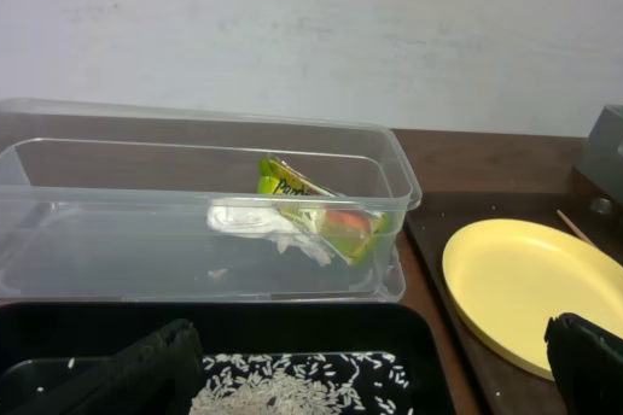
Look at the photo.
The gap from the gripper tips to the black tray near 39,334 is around 247 millimetres.
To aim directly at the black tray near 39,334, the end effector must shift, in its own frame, down.
